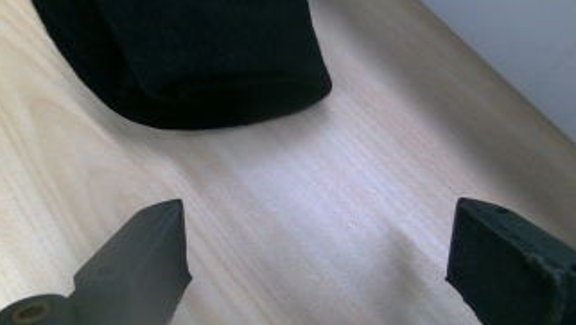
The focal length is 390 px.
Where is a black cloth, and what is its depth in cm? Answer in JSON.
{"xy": [194, 54], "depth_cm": 10.1}
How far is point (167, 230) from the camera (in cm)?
8.5
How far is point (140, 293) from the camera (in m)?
0.069
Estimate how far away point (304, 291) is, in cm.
12.4
